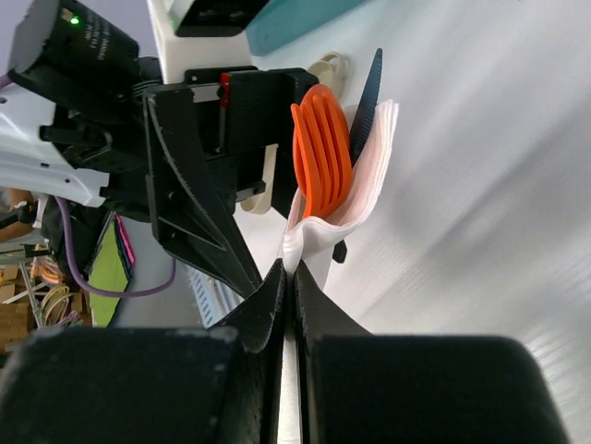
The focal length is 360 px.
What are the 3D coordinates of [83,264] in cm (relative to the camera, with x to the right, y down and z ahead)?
(-57.4, 11.4, 96.5)

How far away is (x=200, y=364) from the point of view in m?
0.03

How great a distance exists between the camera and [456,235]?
269 millimetres

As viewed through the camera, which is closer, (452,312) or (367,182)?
(367,182)

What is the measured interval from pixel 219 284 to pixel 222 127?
31.6 centimetres

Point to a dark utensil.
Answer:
(368, 88)

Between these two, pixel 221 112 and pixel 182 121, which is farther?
pixel 221 112

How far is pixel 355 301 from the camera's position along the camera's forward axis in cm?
32.7

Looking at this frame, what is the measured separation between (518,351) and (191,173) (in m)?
0.18

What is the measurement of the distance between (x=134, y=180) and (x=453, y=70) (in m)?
0.38

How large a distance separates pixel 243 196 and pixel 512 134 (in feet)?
0.64

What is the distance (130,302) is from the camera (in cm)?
73.4

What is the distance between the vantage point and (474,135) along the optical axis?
27.0cm

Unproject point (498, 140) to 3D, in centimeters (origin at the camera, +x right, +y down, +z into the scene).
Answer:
(14.4, -5.8, 25.7)

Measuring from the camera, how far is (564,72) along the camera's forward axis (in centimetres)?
23.3

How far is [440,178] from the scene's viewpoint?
28.4 cm

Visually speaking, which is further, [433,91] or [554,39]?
[433,91]

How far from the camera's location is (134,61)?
237 millimetres
